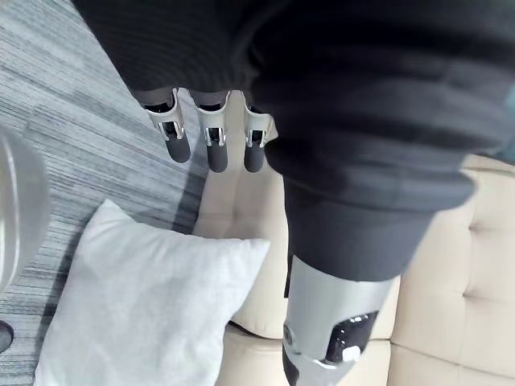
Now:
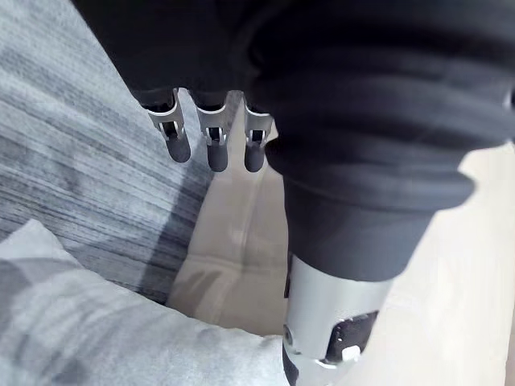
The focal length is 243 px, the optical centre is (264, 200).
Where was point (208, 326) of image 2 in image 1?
[217, 240]
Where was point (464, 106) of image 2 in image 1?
on the gripper
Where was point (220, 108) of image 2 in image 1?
on the gripper
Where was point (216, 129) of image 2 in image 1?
on the gripper
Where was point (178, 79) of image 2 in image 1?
on the gripper
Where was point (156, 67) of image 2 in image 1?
on the gripper
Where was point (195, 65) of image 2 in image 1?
on the gripper
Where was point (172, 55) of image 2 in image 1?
on the gripper
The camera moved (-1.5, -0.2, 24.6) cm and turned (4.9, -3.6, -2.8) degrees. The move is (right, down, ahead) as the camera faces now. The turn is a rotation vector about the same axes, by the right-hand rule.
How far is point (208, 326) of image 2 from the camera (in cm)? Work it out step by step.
Same point in image 1: (217, 240)
Lens distortion: small
Without the rotation = (217, 240) rotated by (-4.9, 3.6, 2.8) degrees = (230, 259)
Disparity in y = 259 - 326 = -67 px
Pixels from centre = 259 - 200 = 59 px
Depth = (focal length × move down - pixels from centre × move ahead) / disparity = (243 × (-0.2) - 59 × 24.6) / (-67) = (-48.6 - 1451.4) / (-67) = -1500 / (-67) = 22.4 cm
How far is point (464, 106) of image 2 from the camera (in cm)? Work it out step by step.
Same point in image 1: it moves with the camera, so can't triangulate
Estimated depth ≈ 4.8 cm
